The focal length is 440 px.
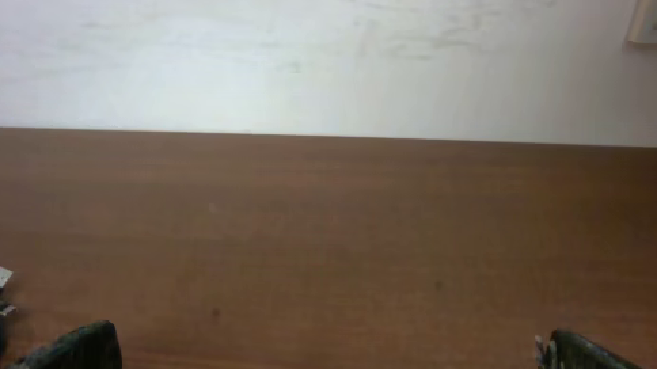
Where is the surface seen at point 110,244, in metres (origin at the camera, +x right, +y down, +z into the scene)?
(-0.199, 0.055, 0.405)

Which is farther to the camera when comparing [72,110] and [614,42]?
[72,110]

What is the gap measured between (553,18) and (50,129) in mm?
702

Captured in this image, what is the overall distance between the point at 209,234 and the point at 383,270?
16.8cm

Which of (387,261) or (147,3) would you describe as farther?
(147,3)

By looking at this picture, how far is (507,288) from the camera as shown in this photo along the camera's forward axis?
35.6 cm

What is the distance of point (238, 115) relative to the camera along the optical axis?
0.625 metres

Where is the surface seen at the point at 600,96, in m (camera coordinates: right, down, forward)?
(0.362, -0.116, 0.576)

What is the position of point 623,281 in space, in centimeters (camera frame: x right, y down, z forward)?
(24.8, 8.2, 36.2)

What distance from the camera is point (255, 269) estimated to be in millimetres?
376

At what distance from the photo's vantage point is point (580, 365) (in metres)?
0.080

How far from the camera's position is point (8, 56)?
0.604m

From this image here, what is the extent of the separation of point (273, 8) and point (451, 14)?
0.221 meters

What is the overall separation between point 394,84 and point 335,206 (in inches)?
8.46

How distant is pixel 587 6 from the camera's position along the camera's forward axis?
52.5 cm

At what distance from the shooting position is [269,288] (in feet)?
1.167

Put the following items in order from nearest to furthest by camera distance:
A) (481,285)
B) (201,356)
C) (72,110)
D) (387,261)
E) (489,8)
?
(201,356), (481,285), (387,261), (489,8), (72,110)

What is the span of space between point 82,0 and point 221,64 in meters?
0.189

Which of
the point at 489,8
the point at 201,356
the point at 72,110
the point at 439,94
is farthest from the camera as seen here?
the point at 72,110

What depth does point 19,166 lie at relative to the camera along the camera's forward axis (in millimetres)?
545

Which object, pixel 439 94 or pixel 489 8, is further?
pixel 439 94

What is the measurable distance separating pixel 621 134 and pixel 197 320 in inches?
23.45

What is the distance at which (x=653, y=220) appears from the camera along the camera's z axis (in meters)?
0.443
